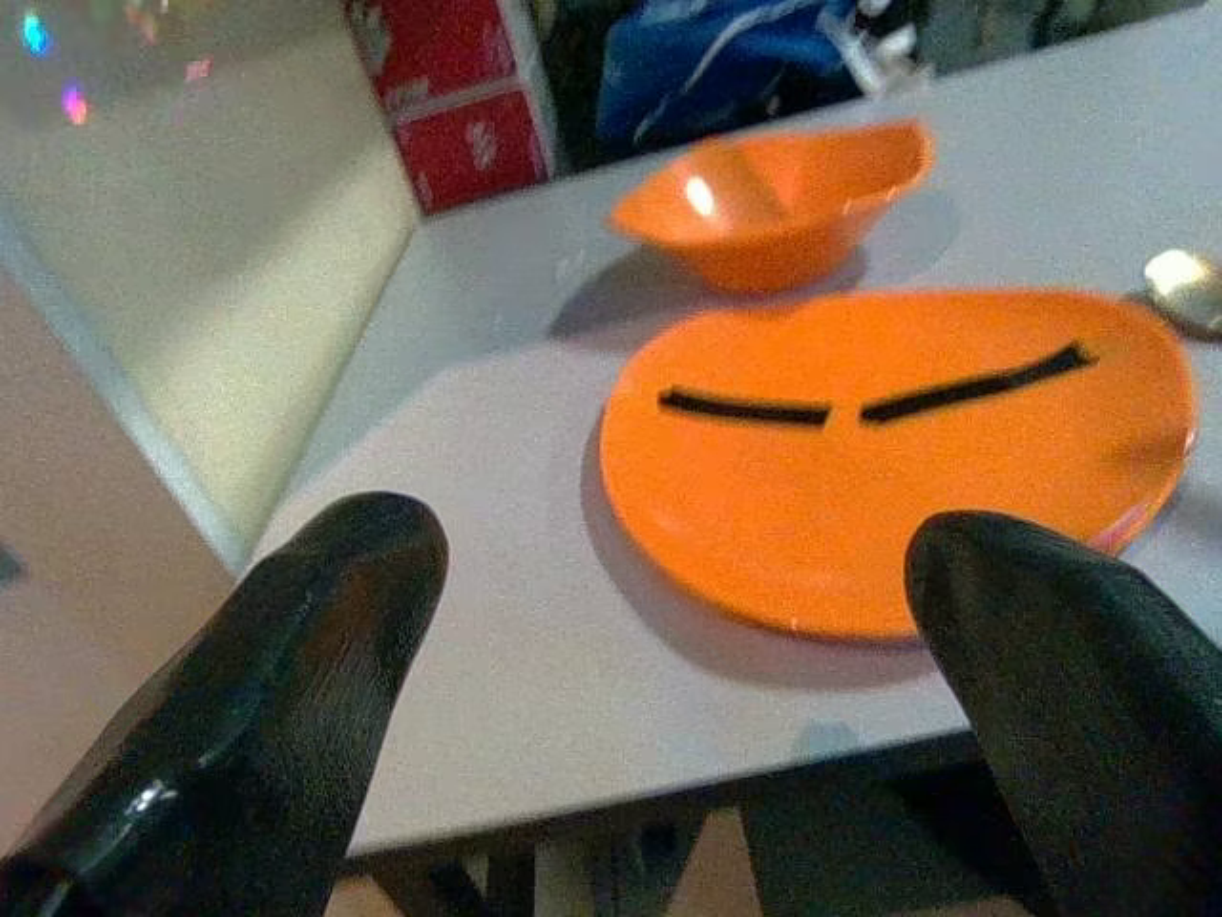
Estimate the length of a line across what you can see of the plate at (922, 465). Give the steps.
Real size ≈ 20.3 cm
Opposite edges: (600, 465), (1184, 465)
Size in the image = 1184 − 600 = 584 px
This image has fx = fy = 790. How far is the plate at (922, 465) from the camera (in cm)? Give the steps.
Distance from the camera = focal length × real size ÷ size in the image = 790 × 20.3 ÷ 584 = 27.5 cm
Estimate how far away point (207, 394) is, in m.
0.386
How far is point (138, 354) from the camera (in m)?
0.344
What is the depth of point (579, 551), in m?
0.302
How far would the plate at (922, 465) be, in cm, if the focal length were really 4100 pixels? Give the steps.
Distance from the camera = focal length × real size ÷ size in the image = 4100 × 20.3 ÷ 584 = 142.5 cm
